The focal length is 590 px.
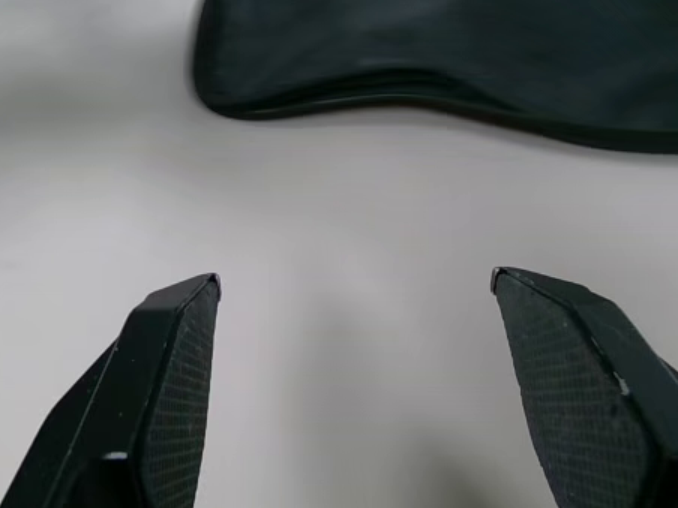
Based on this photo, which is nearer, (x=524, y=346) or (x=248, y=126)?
(x=524, y=346)

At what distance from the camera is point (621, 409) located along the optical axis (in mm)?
67

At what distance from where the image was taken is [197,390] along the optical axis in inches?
3.20

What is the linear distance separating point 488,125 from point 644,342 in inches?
5.67

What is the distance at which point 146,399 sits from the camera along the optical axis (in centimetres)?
6.5

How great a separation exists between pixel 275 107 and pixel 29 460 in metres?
0.177

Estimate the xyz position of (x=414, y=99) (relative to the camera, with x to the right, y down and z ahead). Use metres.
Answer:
(0.026, -0.055, 0.211)

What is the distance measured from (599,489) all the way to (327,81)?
0.174m

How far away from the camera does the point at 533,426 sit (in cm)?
9.1

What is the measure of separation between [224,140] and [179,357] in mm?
159

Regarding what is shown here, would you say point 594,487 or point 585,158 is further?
point 585,158

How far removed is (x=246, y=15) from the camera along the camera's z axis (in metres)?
0.249

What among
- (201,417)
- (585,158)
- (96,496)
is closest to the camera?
(96,496)

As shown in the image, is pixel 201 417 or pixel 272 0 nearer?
pixel 201 417

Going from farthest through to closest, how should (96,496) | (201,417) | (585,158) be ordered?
1. (585,158)
2. (201,417)
3. (96,496)

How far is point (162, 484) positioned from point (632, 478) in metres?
0.051

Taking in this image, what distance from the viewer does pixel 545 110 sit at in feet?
0.646

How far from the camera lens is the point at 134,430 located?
0.200 feet

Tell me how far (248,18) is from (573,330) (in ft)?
0.704

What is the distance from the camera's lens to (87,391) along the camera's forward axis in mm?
67

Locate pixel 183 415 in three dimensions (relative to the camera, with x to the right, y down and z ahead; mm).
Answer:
(-20, 21, 74)

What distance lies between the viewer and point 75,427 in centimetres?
6.2

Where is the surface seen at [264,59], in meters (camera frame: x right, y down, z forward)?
(-0.030, -0.078, 0.231)
